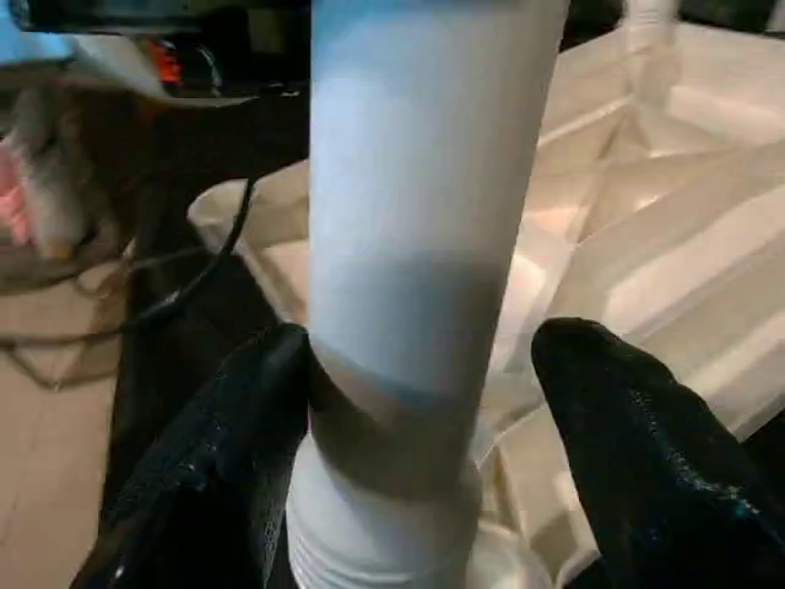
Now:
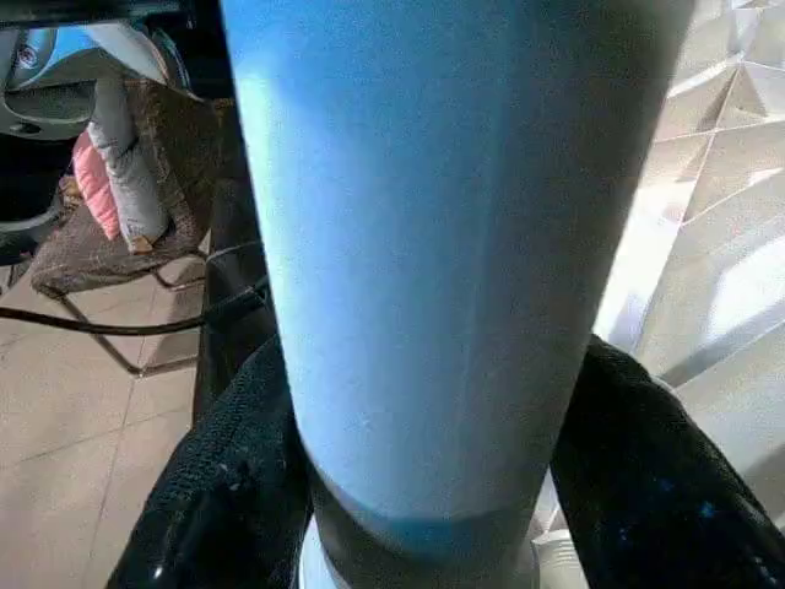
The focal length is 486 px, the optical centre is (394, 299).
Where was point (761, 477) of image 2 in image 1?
hidden
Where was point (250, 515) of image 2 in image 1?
on the gripper
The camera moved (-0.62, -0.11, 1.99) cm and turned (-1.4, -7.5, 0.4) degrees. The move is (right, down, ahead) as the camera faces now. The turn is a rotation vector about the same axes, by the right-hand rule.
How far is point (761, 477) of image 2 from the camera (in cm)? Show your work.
In image 1: hidden, so can't triangulate
Estimated depth ~ 18.4 cm
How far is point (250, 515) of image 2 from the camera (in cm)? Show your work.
In image 1: it moves with the camera, so can't triangulate
Estimated depth ~ 6.2 cm
